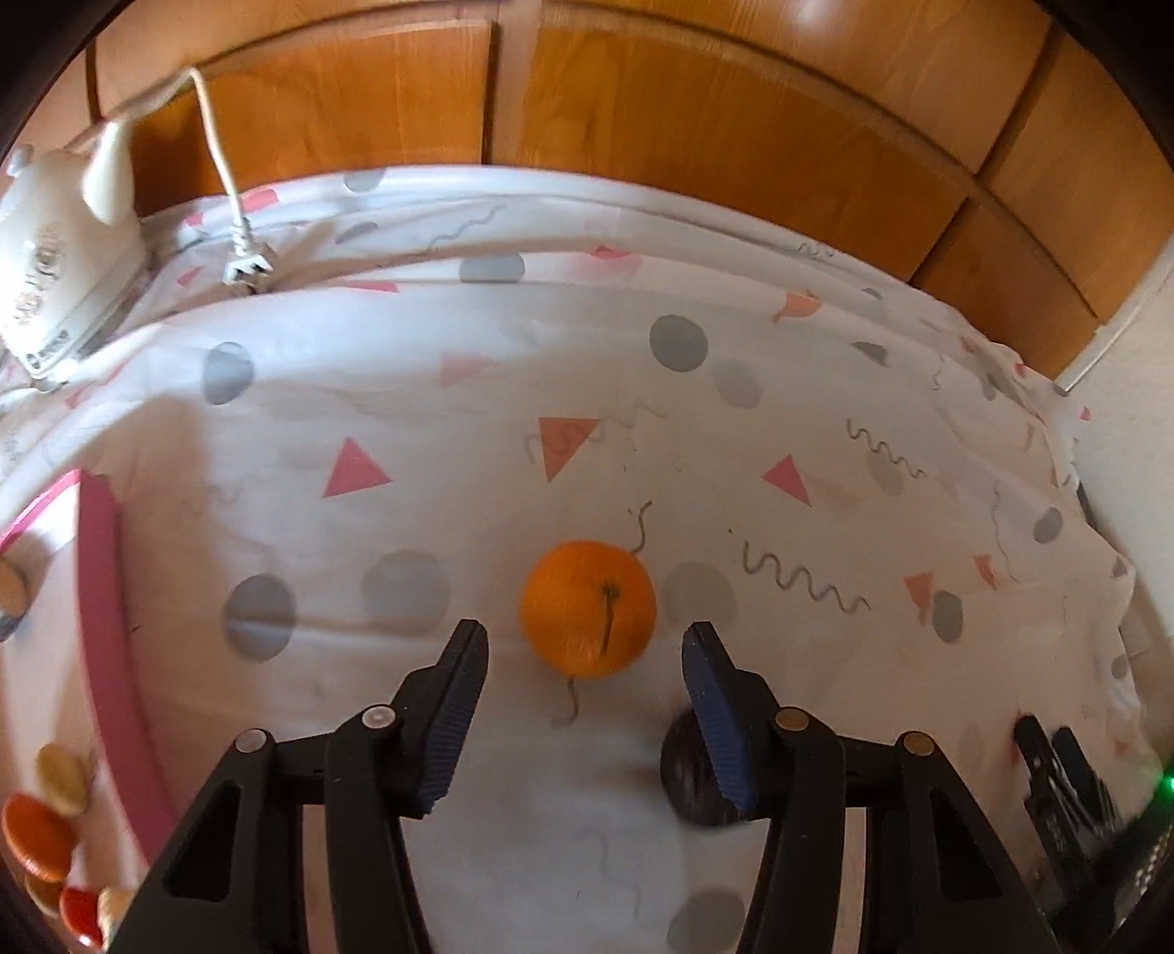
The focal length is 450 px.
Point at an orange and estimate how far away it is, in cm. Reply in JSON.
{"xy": [588, 607], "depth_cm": 11.7}
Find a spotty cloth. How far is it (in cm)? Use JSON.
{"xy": [734, 456], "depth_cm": 19.2}
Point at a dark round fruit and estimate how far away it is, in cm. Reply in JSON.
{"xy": [687, 771], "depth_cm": 11.1}
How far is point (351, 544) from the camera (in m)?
0.140
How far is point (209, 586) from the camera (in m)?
0.119
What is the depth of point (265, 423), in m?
0.152
